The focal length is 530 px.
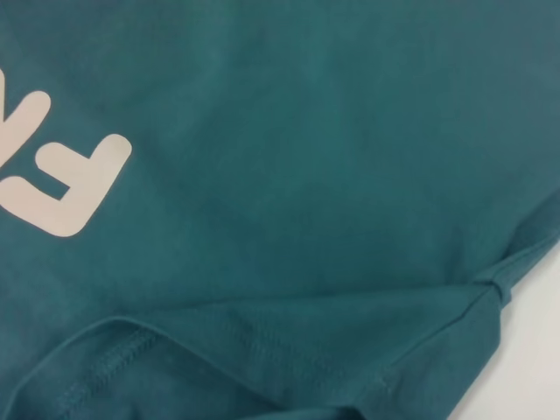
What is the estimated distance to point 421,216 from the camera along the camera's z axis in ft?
0.804

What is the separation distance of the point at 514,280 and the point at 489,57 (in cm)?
12.5

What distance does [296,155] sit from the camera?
0.782 feet

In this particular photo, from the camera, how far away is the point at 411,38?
279 millimetres

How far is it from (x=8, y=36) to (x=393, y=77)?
0.576 ft

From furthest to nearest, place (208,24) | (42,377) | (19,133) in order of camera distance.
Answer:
(208,24), (19,133), (42,377)

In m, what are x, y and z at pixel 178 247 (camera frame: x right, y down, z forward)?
(-0.042, 0.014, 0.211)

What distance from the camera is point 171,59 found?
238mm

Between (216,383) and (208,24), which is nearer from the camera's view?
(216,383)

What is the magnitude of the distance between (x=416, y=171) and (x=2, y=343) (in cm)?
18.6

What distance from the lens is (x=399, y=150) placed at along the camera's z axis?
0.254 metres

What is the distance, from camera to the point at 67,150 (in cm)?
21.3

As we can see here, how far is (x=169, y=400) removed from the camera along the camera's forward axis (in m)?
0.192

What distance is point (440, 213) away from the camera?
24.8 centimetres

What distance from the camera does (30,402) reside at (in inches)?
7.14

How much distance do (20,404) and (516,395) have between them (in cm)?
19.6

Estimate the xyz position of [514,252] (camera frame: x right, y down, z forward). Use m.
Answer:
(0.106, 0.019, 0.247)

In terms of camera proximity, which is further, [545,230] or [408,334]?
[545,230]

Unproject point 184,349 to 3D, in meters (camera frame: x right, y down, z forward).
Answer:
(-0.038, 0.052, 0.199)

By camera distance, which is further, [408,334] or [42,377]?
[408,334]

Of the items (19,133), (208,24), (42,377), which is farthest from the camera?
(208,24)

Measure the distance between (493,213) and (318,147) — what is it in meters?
0.090

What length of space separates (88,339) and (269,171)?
9.9cm
